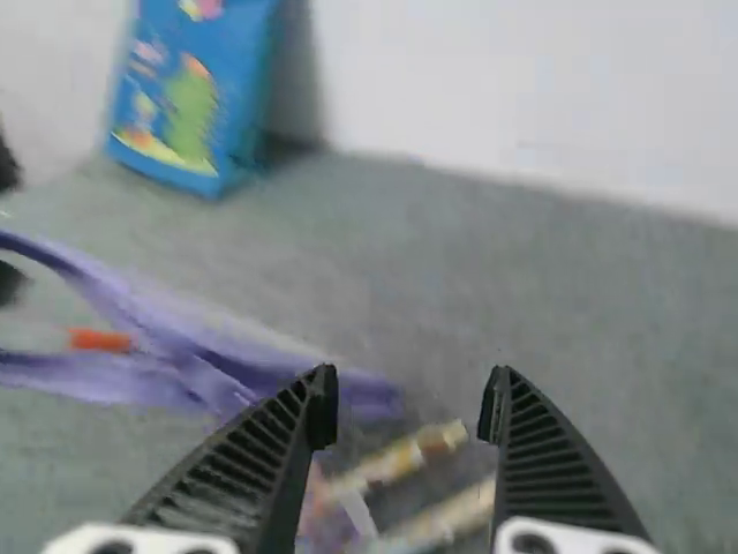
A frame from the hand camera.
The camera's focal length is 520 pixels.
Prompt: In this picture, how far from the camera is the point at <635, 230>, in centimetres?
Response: about 41.0 centimetres

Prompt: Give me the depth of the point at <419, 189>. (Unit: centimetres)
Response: about 48.3 centimetres

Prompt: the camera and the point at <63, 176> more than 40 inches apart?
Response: no

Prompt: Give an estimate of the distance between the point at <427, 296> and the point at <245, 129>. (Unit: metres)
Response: about 0.249 metres

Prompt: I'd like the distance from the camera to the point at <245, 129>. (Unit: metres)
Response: about 0.488 metres

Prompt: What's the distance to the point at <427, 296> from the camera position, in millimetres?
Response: about 373 millimetres

